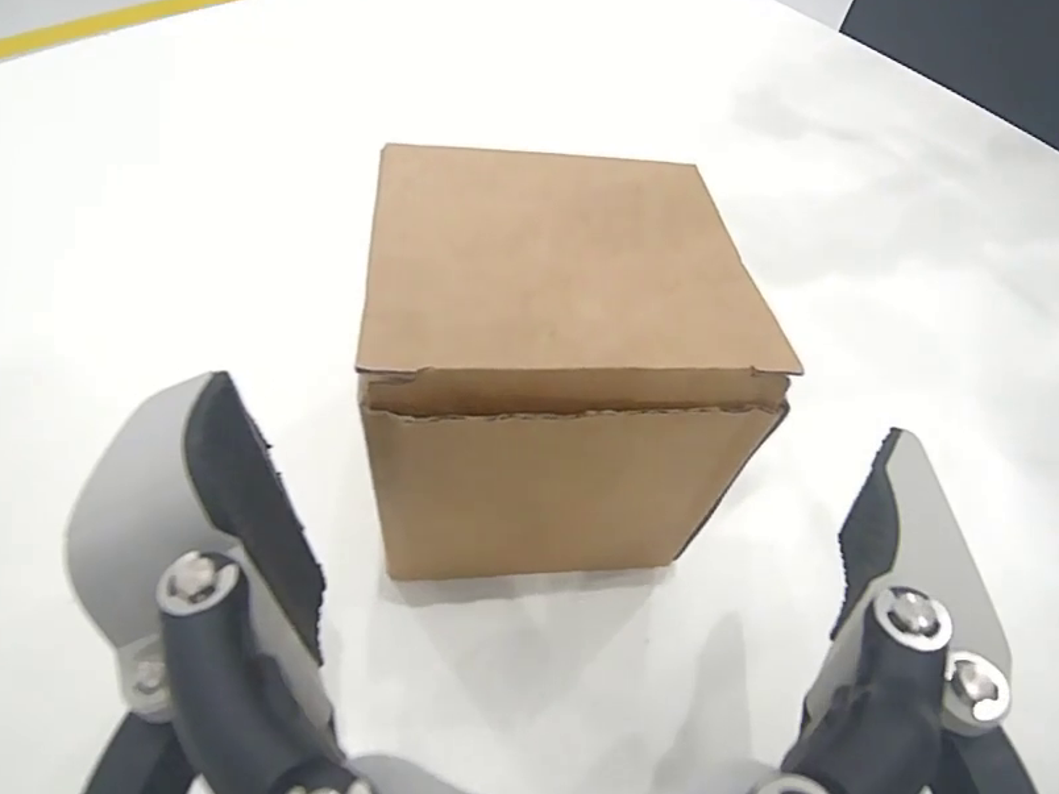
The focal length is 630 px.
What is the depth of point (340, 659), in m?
0.17
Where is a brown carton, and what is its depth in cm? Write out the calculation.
Position in the image: (572, 350)
Edge pixels: (358, 359), (787, 386)
Span in the image = √((787 - 358)² + (386 - 359)²) = 430 px
True span ≈ 8.2 cm
Distance = focal length × true span / span in the image = 630 × 8.2 / 430 = 12.0 cm
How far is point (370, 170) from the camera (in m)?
0.28
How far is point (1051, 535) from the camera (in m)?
0.22
